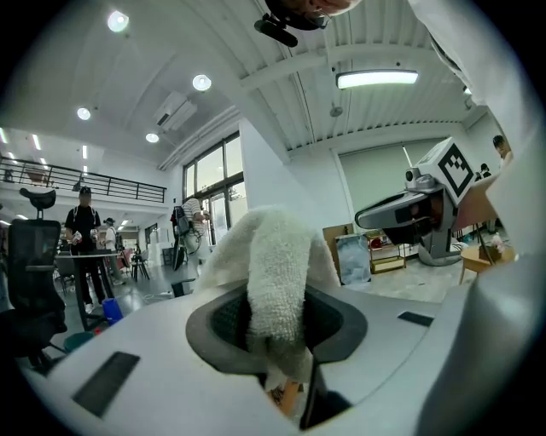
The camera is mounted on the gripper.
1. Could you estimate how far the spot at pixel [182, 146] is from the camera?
449cm
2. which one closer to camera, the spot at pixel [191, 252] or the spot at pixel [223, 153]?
The spot at pixel [191, 252]
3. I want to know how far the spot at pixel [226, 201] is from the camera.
420cm
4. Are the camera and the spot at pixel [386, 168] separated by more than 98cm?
Yes
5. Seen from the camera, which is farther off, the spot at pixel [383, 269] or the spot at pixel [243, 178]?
The spot at pixel [243, 178]
